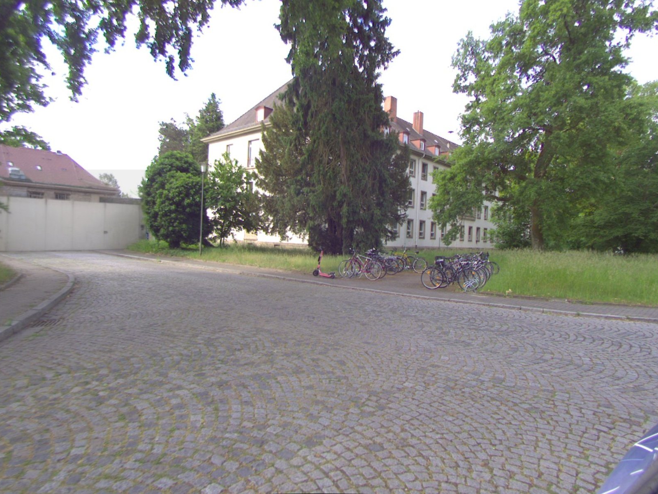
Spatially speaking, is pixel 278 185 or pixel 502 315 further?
pixel 278 185

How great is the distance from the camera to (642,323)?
855 cm

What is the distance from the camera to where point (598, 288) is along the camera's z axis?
12222mm

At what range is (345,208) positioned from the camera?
20.6 m

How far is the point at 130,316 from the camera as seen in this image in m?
7.49

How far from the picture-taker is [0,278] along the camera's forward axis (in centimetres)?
1026

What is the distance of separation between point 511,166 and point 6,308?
31.9 meters

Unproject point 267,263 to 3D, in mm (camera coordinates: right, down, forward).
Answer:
(-2973, 766, 19603)

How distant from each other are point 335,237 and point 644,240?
33795 millimetres

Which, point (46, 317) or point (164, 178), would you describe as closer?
point (46, 317)

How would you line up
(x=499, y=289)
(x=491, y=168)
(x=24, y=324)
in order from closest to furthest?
(x=24, y=324) < (x=499, y=289) < (x=491, y=168)

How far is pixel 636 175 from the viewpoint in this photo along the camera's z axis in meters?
38.1

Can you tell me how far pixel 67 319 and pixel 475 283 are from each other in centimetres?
1191

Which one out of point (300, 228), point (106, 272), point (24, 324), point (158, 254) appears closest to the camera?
point (24, 324)

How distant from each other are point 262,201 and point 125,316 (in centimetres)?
1637

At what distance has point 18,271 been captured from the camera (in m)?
13.5

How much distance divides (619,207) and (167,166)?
45.8 meters

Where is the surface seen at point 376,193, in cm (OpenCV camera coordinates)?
(266, -292, 2302)

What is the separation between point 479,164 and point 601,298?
23659 millimetres

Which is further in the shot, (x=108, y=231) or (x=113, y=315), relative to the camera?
(x=108, y=231)

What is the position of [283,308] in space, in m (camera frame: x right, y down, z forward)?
(-0.94, 1.22, 8.42)

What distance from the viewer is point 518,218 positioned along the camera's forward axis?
35659 mm

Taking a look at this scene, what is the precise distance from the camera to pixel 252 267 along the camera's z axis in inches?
769
